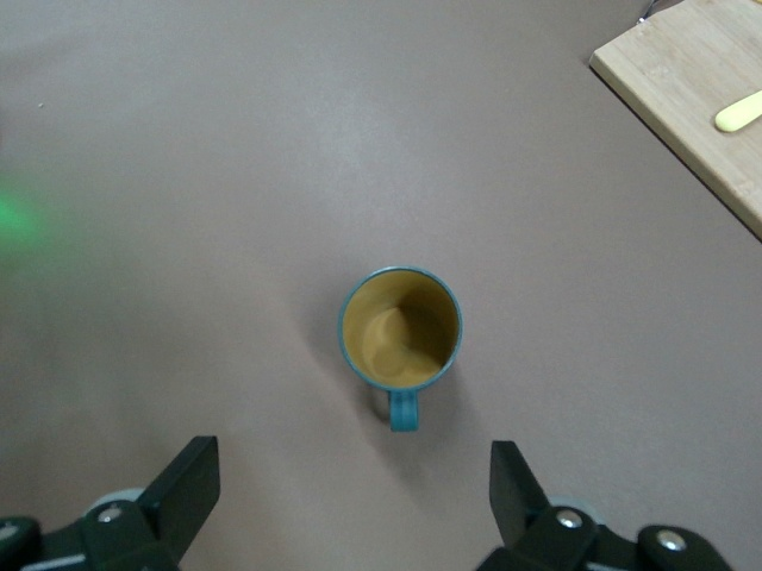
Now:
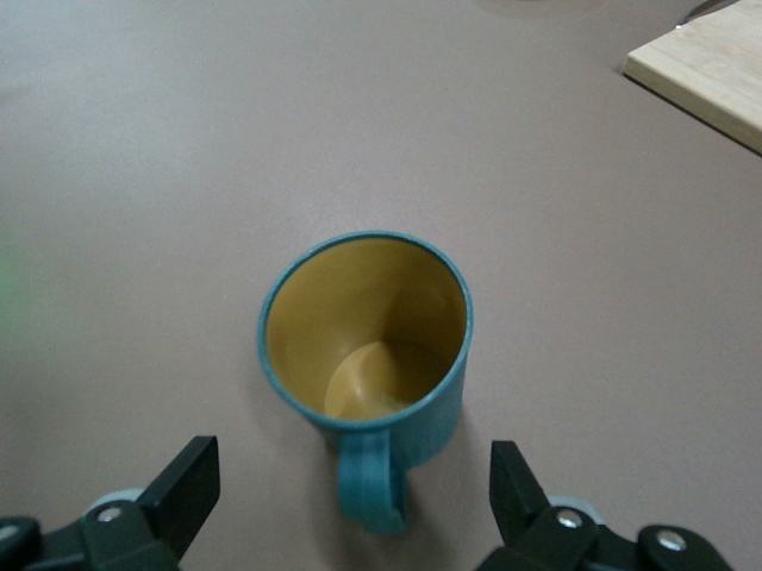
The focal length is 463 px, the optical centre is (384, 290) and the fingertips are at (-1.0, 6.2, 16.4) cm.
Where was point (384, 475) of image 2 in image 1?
[414, 411]
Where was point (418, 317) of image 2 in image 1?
[424, 300]
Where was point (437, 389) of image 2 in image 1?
[443, 370]
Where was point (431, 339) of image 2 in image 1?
[434, 312]
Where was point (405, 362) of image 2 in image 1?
[414, 322]
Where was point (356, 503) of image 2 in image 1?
[400, 426]
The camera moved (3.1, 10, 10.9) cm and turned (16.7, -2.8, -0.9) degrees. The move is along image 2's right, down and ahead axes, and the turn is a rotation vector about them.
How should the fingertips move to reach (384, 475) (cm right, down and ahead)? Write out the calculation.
Same point in image 1: (414, 411)
Lens distortion: small
With the camera's turn undone = (414, 411) rotated by (-16.7, 2.8, 0.9) degrees = (439, 574)
Parallax in y = 574 - 475 = 99 px
Pixels from centre = 574 - 290 = 284 px
Depth = (focal length * move down - pixels from centre * move ahead) / parallax = (463 * 10 - 284 * 10.9) / 99 = (4630 - 3095.6) / 99 = 1534.4 / 99 = 15.5 cm
Right of the camera = (x - centre x) * depth / focal length = (384 - 384) * 15.5 / 463 = 0.0 cm
Down from the camera = (y - centre y) * depth / focal length = (475 - 290) * 15.5 / 463 = 6.2 cm
Offset = (right, down, depth) - fingertips = (0.0, 6.2, 15.5) - (-1.0, 6.2, 16.4) = (1.0, 0.0, -0.9) cm
Would the fingertips close on that exact spot? yes
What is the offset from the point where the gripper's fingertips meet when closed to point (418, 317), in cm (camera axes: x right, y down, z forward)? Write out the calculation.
Same point in image 1: (424, 300)
Lens distortion: small
With the camera's turn undone = (424, 300) rotated by (-16.7, 2.8, 0.9) degrees = (448, 441)
Parallax in y = 441 - 317 = 124 px
Pixels from centre = 441 - 290 = 151 px
Depth = (focal length * move down - pixels from centre * move ahead) / parallax = (463 * 10 - 151 * 10.9) / 124 = (4630 - 1645.9) / 124 = 2984.1 / 124 = 24.1 cm
Right of the camera = (x - centre x) * depth / focal length = (418 - 384) * 24.1 / 463 = 1.8 cm
Down from the camera = (y - centre y) * depth / focal length = (317 - 290) * 24.1 / 463 = 1.4 cm
Offset = (right, down, depth) - fingertips = (1.8, 1.4, 24.1) - (-1.0, 6.2, 16.4) = (2.8, -4.8, 7.7) cm
Would the fingertips close on that exact spot? no
